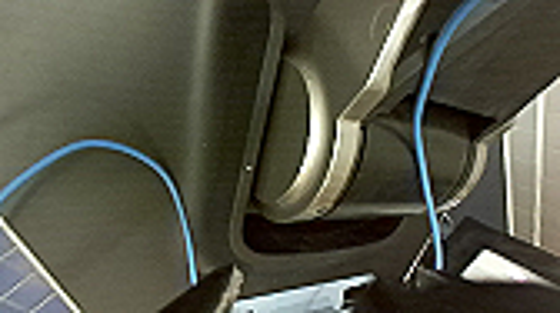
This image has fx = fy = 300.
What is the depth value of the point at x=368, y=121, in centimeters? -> 16.7 centimeters.
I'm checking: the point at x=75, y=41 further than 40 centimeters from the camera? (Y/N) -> N.
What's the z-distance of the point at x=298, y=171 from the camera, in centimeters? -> 17.4 centimeters.
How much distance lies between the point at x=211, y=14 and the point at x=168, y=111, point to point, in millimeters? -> 71 millimeters.
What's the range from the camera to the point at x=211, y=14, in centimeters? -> 20.0 centimeters.
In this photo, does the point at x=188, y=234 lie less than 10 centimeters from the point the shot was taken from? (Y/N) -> N.
